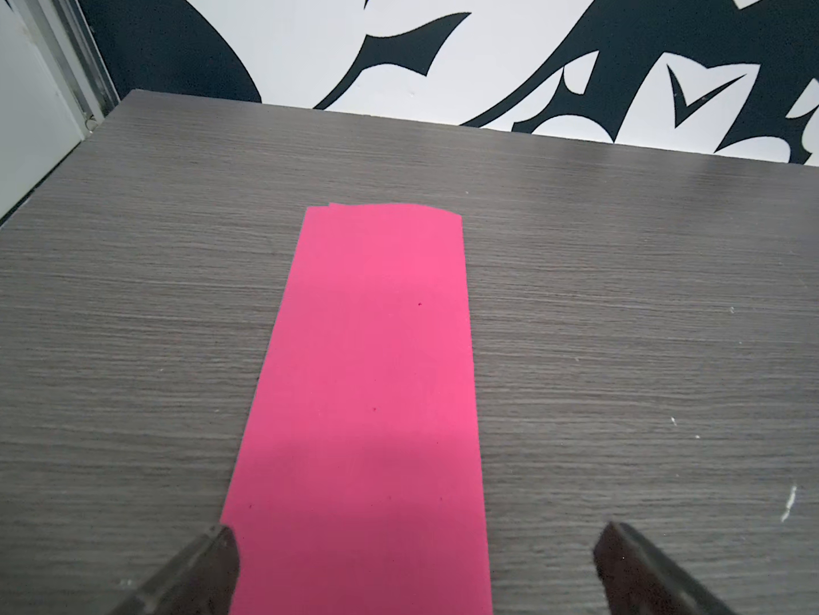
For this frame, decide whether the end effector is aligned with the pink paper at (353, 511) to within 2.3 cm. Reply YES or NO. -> NO
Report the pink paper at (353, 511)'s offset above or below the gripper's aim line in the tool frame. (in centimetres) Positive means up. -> -4
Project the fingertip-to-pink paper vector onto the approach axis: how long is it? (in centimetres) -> 4
